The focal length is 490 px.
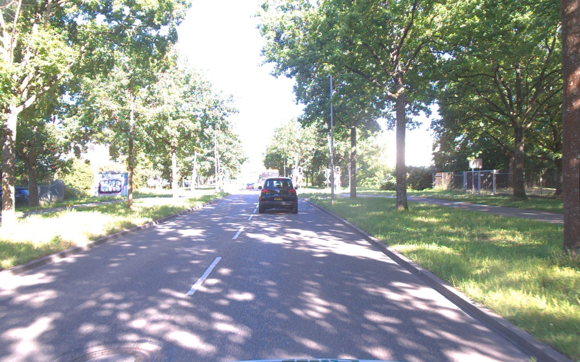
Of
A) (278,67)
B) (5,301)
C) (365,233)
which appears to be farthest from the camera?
(278,67)

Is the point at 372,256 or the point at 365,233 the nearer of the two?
the point at 372,256

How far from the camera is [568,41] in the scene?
311 inches

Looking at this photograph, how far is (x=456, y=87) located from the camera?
98.5 feet

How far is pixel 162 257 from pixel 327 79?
65.6 feet

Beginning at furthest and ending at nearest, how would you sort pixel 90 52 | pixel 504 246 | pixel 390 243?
pixel 90 52
pixel 390 243
pixel 504 246

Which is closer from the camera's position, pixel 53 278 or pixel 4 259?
pixel 53 278

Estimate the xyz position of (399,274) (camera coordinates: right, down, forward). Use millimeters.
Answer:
(1747, 1528, 8106)

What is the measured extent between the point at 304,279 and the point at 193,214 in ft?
54.4

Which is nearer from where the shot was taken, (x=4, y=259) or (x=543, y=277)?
(x=543, y=277)

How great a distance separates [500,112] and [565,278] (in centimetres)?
2237

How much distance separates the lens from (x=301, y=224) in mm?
17037

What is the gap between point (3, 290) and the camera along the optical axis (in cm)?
737

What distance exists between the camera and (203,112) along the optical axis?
117 ft

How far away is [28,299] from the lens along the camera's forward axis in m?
6.65

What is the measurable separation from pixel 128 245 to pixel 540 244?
31.1 feet

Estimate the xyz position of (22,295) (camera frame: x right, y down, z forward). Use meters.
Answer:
(-3.85, 1.59, 6.91)

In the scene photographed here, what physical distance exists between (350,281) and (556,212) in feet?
44.4

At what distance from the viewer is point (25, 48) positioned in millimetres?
13430

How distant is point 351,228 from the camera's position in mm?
15822

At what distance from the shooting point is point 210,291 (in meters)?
6.70

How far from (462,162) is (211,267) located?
44.9 m

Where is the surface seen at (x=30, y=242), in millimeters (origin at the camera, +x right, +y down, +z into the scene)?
(-6151, 1429, 11340)
